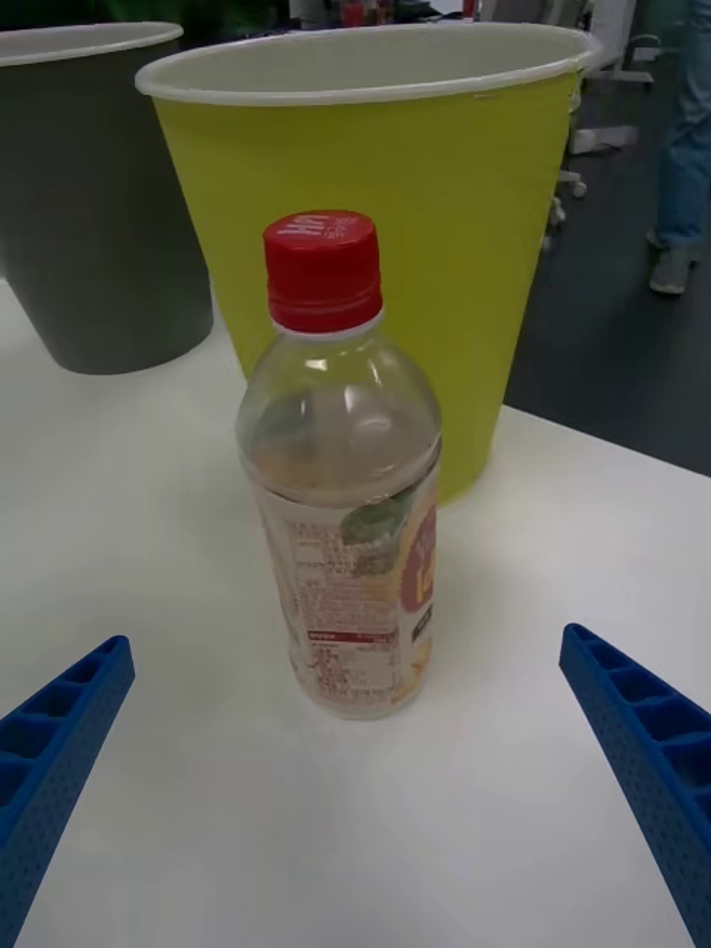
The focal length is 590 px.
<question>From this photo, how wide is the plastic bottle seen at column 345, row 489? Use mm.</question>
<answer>62 millimetres</answer>
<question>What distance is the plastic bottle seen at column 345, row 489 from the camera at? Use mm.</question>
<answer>170 millimetres</answer>
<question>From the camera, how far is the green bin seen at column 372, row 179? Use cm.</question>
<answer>21.5 centimetres</answer>
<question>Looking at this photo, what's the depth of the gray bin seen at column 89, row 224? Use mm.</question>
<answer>415 millimetres</answer>
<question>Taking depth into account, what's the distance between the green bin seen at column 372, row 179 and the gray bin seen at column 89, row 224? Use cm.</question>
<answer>28.9 centimetres</answer>
